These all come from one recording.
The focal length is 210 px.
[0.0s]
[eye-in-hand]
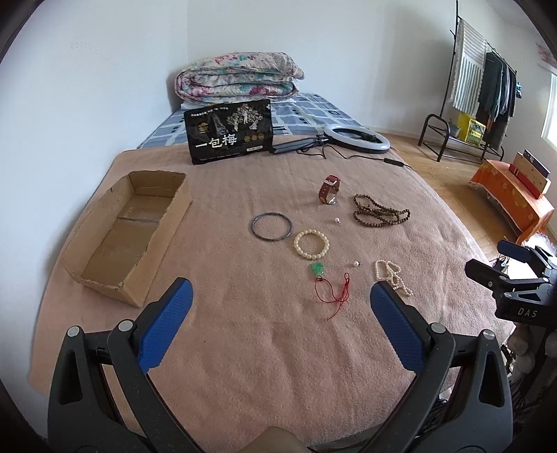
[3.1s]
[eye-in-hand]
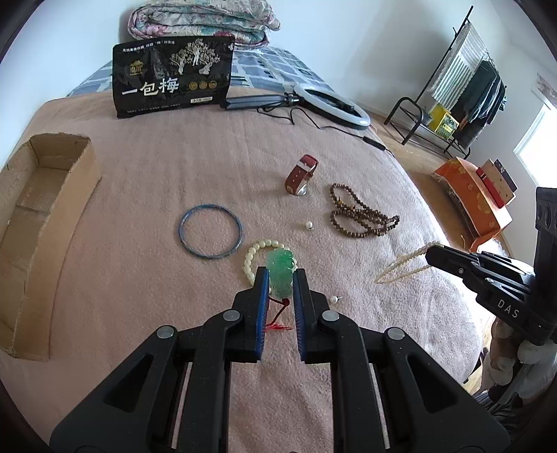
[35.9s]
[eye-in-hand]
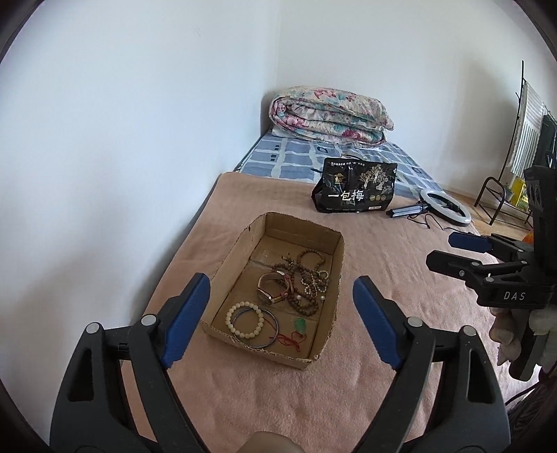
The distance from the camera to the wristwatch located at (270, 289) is 14 inches.
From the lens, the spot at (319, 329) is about 11 inches away.
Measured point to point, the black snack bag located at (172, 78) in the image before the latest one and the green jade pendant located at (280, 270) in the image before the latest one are 16 inches apart.
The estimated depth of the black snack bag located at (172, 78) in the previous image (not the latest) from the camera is 12 inches.
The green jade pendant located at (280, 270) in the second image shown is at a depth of 5 inches.
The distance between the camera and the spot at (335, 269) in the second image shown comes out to 10 inches.
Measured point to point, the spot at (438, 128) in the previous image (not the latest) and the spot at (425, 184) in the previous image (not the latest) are 34 inches apart.
